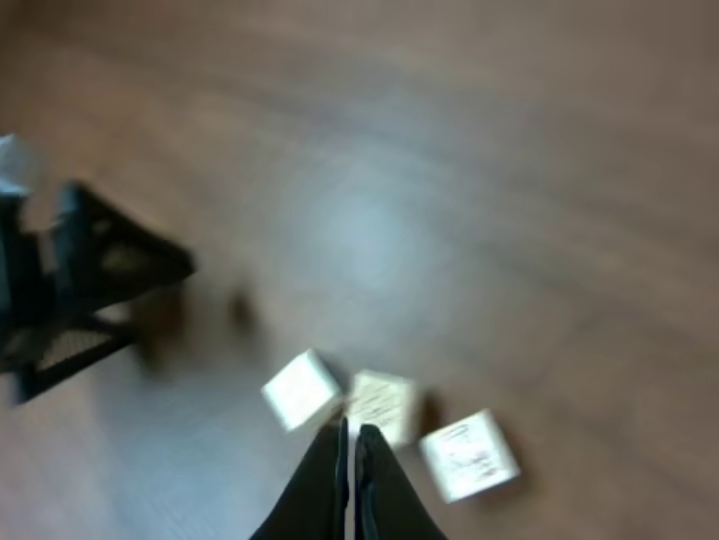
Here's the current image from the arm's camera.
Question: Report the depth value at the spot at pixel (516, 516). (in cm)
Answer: Close to 22.8 centimeters.

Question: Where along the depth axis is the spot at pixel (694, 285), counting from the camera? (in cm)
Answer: Looks like 22.3 centimeters.

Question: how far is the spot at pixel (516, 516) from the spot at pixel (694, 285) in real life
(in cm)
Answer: About 13.4 centimeters, straight-line.

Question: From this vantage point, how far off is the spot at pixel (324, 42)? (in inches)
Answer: It's roughly 13.5 inches from the lens.

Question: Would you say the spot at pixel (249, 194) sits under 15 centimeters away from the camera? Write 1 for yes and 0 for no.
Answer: 0

